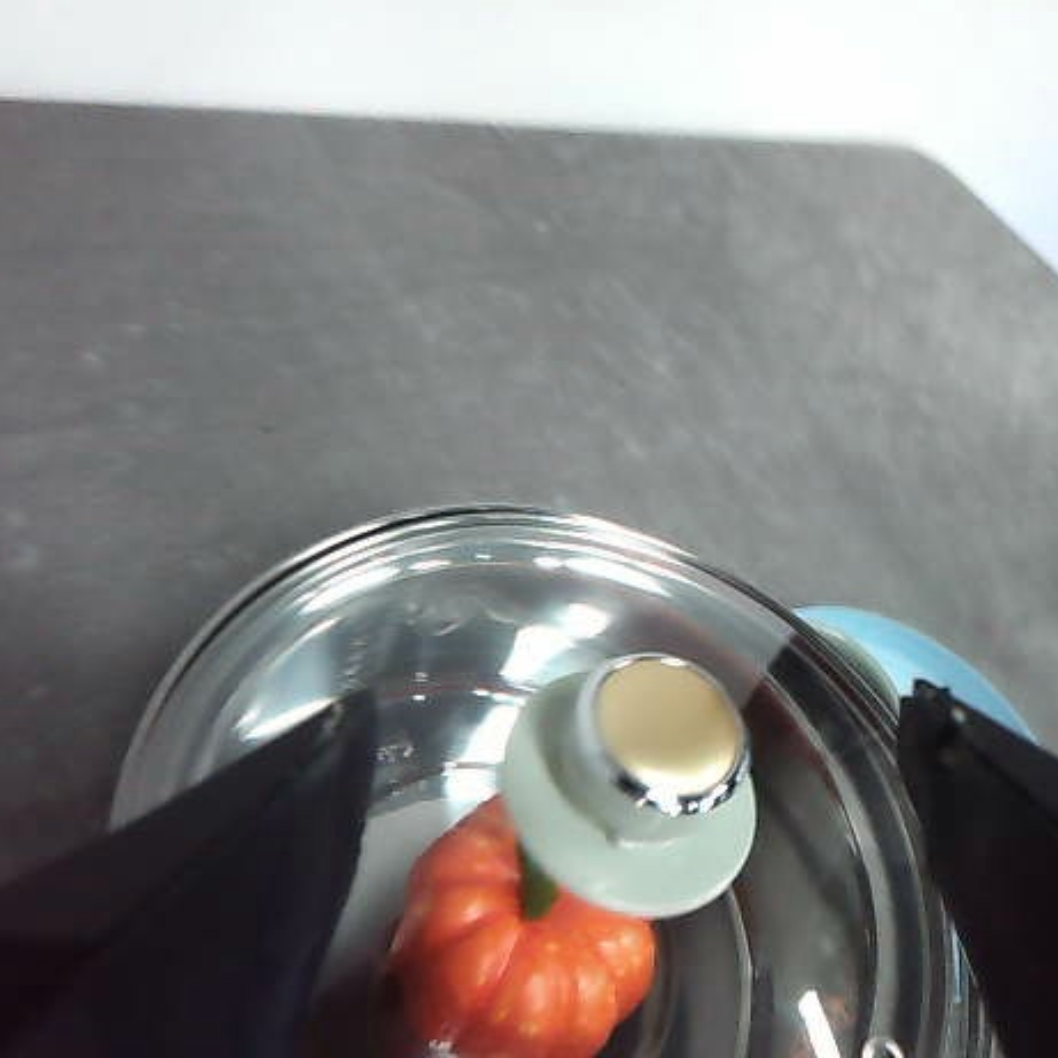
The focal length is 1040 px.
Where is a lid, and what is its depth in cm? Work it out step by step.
Pixel: (581, 735)
Edges: (589, 672), (683, 914)
Apparent size = √((683 − 589)² + (914 − 672)²) = 260 px
Actual size ≈ 6.1 cm
Distance = focal length × actual size ÷ apparent size = 1040 × 6.1 ÷ 260 = 24.4 cm
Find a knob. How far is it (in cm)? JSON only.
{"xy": [639, 783], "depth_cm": 24.1}
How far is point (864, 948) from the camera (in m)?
0.327
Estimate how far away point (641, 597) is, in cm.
38.2
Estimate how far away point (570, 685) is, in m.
0.266
